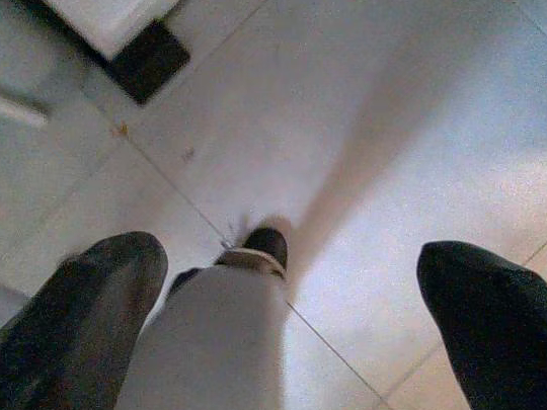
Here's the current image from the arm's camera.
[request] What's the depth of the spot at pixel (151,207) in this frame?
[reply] Looks like 62.2 centimeters.
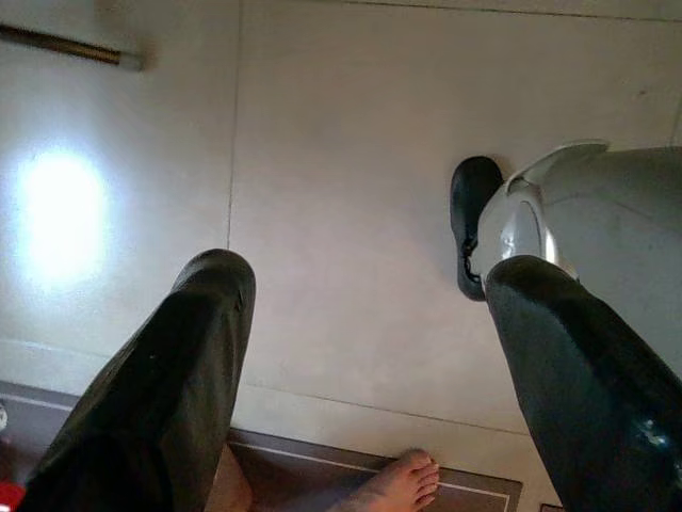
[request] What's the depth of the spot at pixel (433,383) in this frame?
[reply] Looks like 64.0 centimeters.
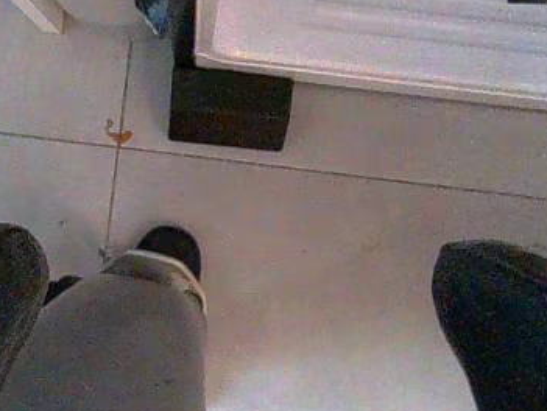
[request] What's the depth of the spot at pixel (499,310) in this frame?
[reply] Looks like 8.9 centimeters.
